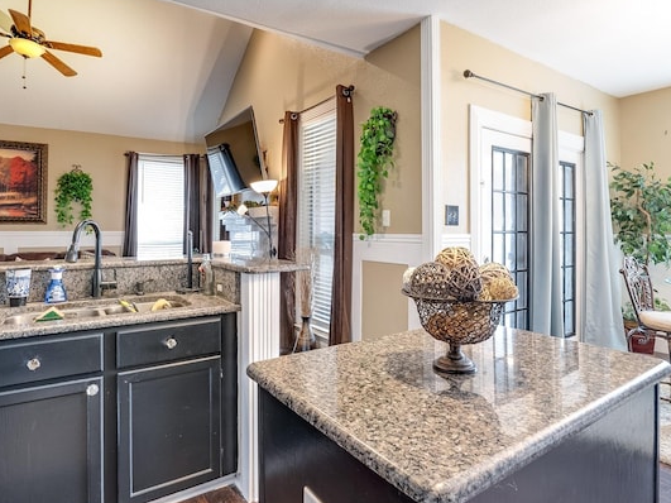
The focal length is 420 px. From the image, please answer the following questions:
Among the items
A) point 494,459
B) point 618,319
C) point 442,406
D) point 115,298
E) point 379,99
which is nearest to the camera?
point 494,459

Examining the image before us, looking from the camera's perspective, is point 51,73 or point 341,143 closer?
point 341,143

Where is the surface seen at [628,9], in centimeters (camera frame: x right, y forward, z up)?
(180, 269, 149)

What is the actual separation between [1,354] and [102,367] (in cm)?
35

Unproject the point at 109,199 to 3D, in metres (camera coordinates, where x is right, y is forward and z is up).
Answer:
(-3.43, 6.21, 0.79)

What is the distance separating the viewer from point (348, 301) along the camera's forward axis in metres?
3.17

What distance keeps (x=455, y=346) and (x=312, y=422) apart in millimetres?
384

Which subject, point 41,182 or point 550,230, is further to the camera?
point 41,182

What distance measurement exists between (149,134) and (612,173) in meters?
6.07

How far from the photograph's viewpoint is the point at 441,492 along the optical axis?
1.69 ft

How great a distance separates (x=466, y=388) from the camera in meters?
0.86

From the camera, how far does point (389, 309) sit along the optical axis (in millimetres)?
2894

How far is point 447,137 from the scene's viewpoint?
8.95 ft

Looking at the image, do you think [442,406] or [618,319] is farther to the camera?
[618,319]

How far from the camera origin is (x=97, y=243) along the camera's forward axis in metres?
2.09

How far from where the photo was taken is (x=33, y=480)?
5.15 ft

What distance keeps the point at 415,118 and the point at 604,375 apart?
2093 mm

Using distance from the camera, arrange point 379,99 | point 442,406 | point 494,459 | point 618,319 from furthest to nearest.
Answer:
point 618,319 > point 379,99 > point 442,406 > point 494,459

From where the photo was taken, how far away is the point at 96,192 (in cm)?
611

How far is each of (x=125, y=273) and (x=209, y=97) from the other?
4285mm

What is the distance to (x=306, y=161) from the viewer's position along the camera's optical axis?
386 cm

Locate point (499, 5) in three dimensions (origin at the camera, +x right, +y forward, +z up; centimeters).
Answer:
(97, 257, 146)

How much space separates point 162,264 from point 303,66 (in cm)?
240
